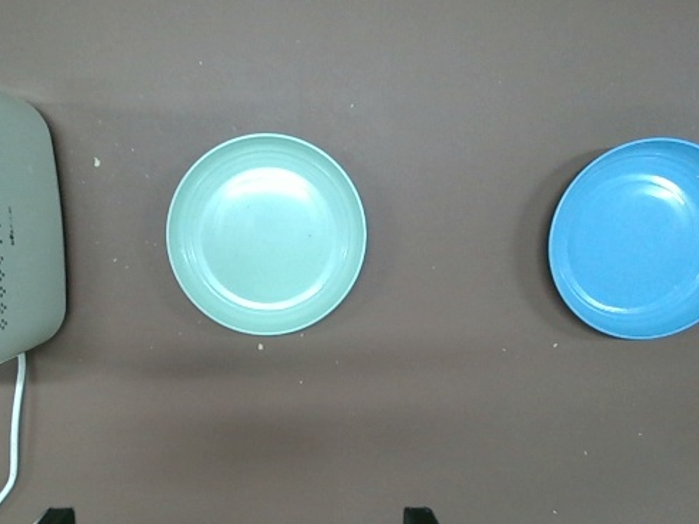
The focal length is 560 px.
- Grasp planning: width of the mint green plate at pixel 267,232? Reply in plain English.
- Roughly 19.8 cm.
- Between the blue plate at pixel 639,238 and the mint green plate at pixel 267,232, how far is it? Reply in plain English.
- It comes to 37.3 cm.
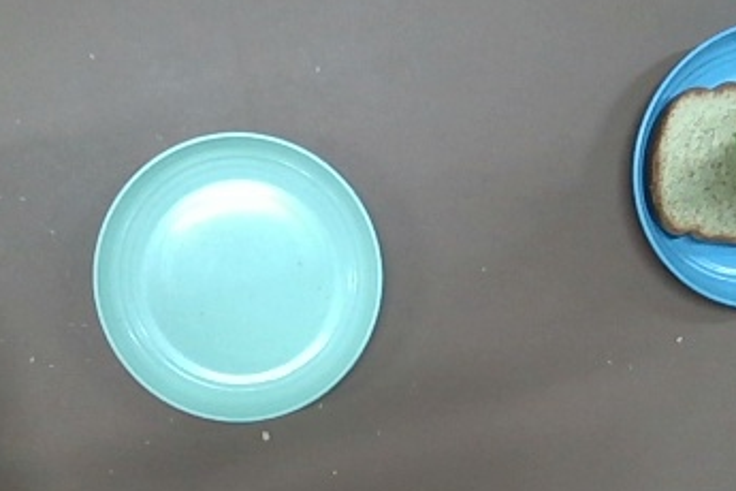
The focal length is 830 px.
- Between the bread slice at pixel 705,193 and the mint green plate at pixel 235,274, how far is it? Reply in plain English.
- It comes to 32.8 cm.
